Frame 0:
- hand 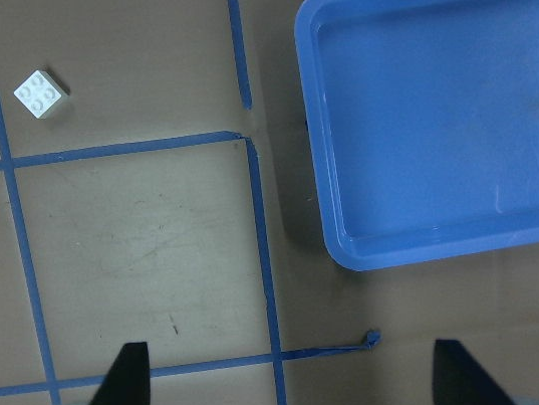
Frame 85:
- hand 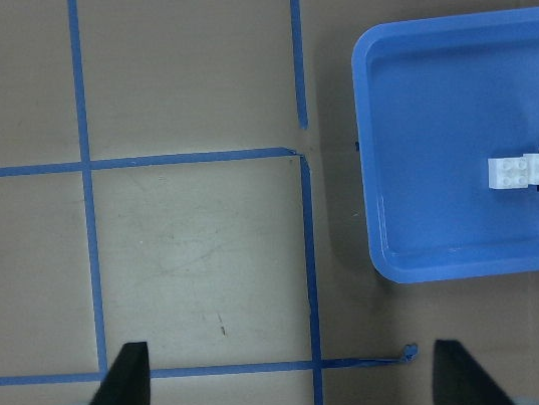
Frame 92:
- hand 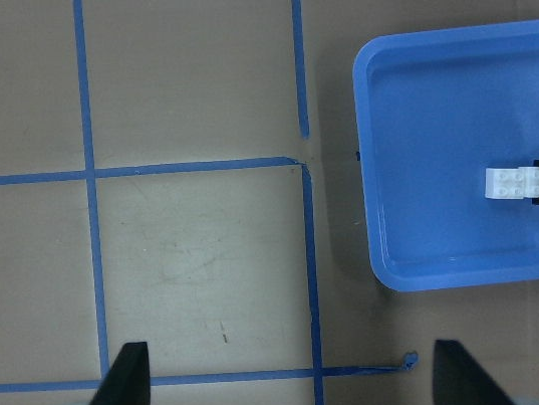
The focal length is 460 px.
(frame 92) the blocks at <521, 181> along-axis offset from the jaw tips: 13 in
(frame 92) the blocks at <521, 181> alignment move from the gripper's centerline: right: 10 in, up: 1 in
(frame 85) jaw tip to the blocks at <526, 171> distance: 17 in
